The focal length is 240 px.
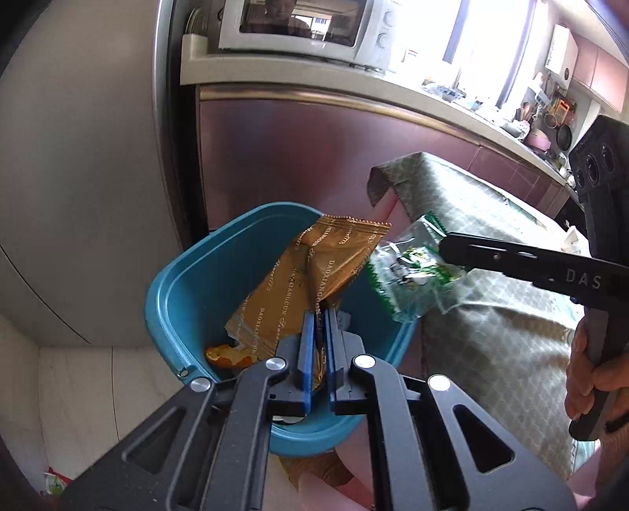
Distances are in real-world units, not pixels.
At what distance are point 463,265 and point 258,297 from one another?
13.0cm

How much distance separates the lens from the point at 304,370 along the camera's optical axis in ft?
0.25

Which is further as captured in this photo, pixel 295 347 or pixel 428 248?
pixel 428 248

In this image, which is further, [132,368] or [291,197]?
[132,368]

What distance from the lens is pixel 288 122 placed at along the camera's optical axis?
0.37 meters

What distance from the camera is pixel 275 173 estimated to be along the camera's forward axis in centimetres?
44.5

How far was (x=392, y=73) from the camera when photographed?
60.5 centimetres

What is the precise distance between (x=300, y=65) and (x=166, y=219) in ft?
1.07

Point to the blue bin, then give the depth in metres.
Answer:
(176, 282), 0.174 metres

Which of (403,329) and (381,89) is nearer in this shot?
(403,329)

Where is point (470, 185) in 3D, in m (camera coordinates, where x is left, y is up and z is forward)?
(-0.219, 0.098, 0.286)

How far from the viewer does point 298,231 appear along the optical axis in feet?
0.85

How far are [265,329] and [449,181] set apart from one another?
0.28 meters

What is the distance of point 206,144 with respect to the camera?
1.159ft

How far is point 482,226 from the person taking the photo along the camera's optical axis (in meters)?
0.21

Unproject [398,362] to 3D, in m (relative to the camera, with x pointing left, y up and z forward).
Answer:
(-0.058, -0.079, 0.156)

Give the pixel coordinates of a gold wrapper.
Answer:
(311, 272)

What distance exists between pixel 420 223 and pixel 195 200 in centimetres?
45.5

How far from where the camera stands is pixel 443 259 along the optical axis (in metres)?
0.14
